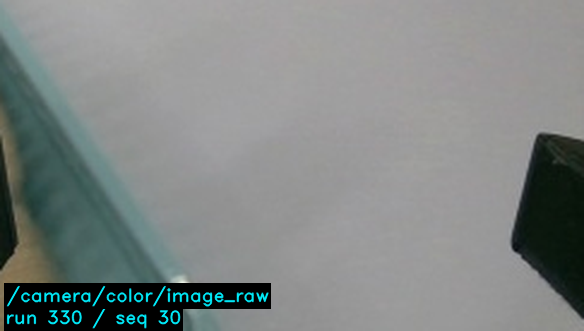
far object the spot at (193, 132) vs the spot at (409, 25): spot at (409, 25)
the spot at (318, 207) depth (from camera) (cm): 23.6
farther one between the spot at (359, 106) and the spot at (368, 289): spot at (359, 106)
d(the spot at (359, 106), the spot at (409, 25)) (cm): 6.2
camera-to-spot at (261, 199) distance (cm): 23.5
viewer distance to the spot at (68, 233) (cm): 21.4
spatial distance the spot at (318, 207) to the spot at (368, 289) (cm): 4.1
